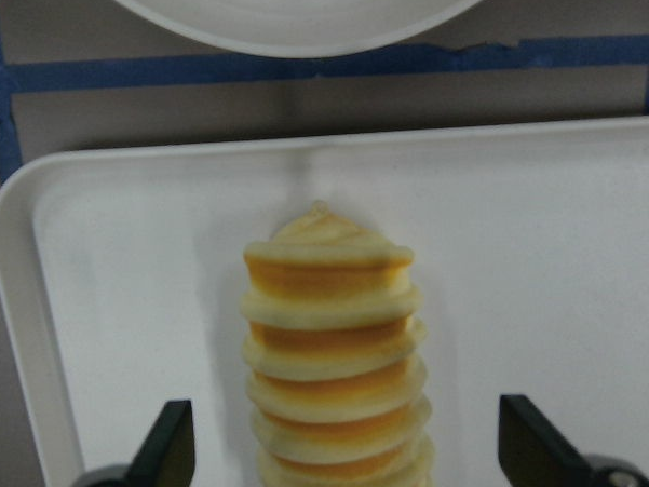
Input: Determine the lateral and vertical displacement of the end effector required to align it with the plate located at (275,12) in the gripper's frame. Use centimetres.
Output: The in-plane displacement from the gripper axis to the plate located at (275,12) amounts to 2.1 centimetres left and 12.7 centimetres up.
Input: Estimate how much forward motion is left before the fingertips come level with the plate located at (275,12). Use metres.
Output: For the fingertips to be even with the plate located at (275,12), the arm must advance 0.017 metres.
